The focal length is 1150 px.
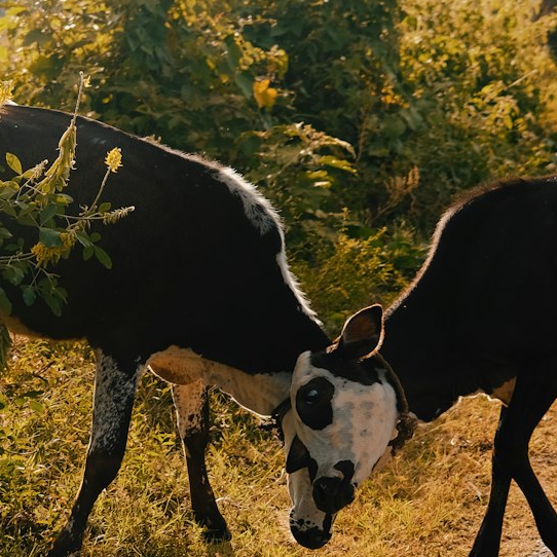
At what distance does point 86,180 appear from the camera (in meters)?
4.77

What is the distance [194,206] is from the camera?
483cm

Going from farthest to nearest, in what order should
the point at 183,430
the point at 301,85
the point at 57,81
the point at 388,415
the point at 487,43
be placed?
the point at 487,43
the point at 301,85
the point at 57,81
the point at 183,430
the point at 388,415

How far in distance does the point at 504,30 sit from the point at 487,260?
8.43 metres

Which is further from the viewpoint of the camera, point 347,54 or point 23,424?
point 347,54

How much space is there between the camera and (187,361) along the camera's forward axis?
16.5 ft

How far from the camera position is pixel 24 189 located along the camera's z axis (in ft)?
13.1

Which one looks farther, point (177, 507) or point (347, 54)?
point (347, 54)

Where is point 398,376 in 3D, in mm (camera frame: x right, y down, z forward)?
(479, 392, 4601)

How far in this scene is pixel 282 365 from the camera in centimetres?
481

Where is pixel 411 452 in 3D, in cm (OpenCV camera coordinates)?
(69, 90, 598)

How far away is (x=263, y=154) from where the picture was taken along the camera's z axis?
7.53m

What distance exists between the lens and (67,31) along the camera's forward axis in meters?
7.58

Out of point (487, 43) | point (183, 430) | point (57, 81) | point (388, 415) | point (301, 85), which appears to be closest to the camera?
point (388, 415)

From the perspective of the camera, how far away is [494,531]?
4685 mm

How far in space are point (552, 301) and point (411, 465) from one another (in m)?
1.54

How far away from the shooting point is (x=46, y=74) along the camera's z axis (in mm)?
7518

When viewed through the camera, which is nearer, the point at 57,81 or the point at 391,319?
the point at 391,319

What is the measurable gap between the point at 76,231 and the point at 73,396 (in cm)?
228

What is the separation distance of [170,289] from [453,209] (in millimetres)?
1227

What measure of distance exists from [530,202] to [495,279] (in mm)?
389

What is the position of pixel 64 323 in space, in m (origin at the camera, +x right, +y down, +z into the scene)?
(-0.88, 0.18, 4.74)

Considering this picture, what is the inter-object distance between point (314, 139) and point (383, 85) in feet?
5.55
